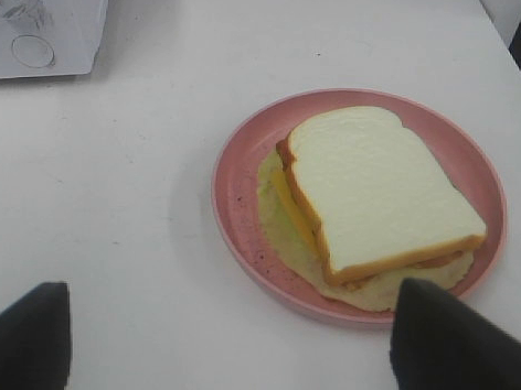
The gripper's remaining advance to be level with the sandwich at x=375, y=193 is 242 millimeters.
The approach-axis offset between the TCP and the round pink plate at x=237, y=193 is 299 millimeters.
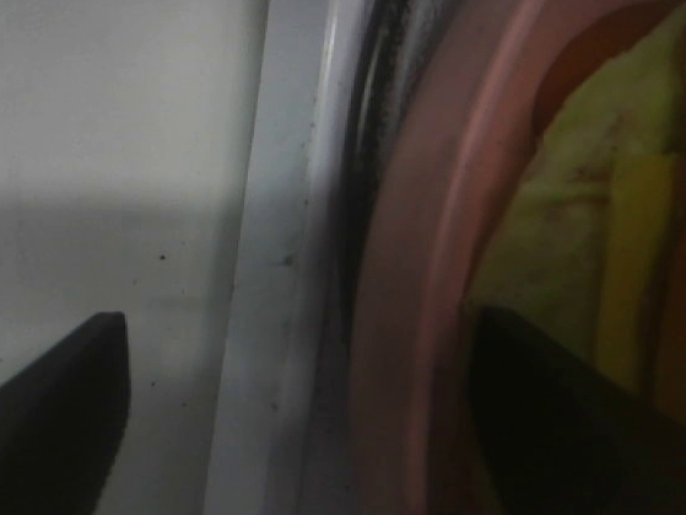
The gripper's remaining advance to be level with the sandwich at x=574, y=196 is 6 millimeters.
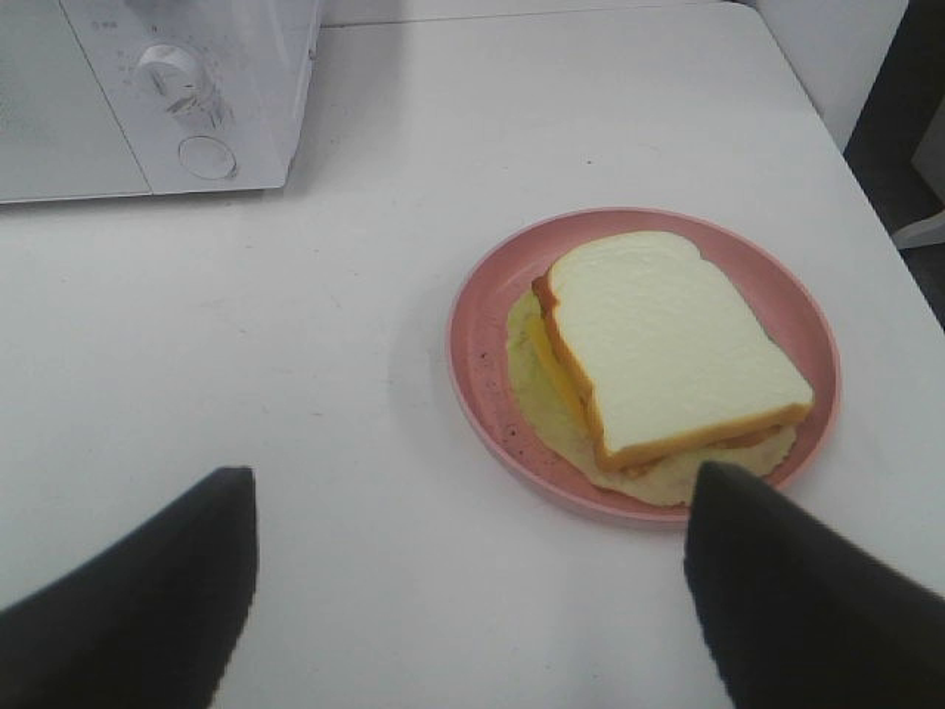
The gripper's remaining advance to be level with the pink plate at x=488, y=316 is 314 millimeters.
